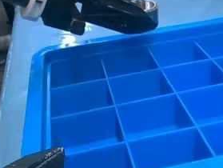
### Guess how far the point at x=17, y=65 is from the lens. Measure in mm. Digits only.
495

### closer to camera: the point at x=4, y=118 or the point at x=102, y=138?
point at x=102, y=138

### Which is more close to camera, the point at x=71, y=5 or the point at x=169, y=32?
point at x=71, y=5

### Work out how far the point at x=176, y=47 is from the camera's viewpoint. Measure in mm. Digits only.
357

